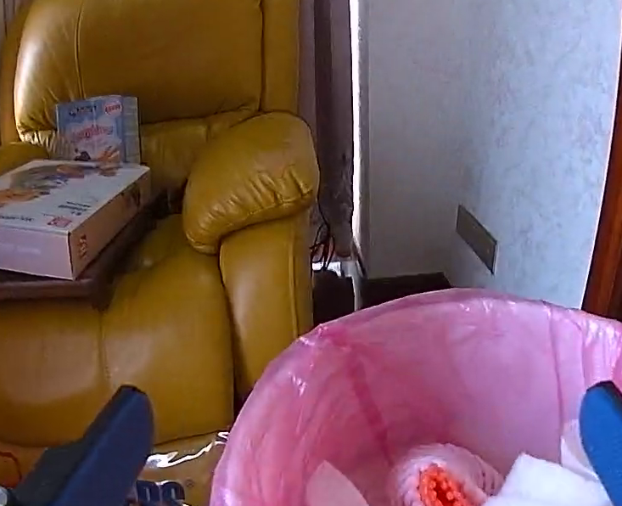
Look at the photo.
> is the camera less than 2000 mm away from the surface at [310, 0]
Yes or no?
Yes.
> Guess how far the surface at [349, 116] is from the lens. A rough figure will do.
1535 mm.
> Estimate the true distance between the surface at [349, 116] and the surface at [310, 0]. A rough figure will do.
372 mm.
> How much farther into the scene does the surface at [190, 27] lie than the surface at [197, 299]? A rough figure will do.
420 mm.
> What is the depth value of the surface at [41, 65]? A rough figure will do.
1161 mm.
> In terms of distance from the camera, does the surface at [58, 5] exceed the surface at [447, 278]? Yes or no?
No.
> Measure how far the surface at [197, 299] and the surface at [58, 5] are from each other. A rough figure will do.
971 mm.
